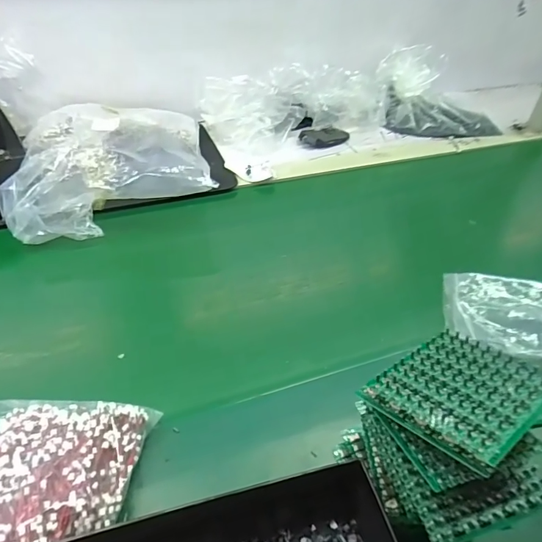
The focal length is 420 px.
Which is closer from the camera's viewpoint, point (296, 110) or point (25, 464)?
point (25, 464)

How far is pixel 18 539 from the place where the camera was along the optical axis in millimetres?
286

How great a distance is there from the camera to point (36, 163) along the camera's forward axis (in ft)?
1.880

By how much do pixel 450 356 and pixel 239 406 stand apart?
355 mm

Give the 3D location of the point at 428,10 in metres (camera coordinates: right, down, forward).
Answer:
(0.434, -0.717, 1.164)

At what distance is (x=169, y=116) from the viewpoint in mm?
819

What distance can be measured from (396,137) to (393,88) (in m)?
0.130

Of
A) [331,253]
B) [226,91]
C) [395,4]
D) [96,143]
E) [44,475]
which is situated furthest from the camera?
[395,4]

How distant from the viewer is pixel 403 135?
92.4 centimetres

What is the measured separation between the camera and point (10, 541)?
288 mm

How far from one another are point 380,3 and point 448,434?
4.148ft

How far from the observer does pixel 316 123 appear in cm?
90.1

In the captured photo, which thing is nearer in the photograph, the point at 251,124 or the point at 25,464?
the point at 25,464

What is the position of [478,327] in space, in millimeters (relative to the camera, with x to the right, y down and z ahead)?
(222, 60, 453)

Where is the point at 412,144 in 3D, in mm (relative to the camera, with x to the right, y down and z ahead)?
(298, -266, 892)

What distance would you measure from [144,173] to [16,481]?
1.269ft

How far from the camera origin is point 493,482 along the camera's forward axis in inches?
10.54

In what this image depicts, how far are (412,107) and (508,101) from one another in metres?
0.262

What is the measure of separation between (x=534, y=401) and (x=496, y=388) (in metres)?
0.021

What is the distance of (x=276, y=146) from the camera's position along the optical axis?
2.841ft

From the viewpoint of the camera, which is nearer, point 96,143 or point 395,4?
point 96,143

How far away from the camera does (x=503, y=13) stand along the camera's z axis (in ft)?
3.597

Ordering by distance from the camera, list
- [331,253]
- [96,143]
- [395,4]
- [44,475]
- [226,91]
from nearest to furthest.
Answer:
1. [44,475]
2. [331,253]
3. [96,143]
4. [226,91]
5. [395,4]
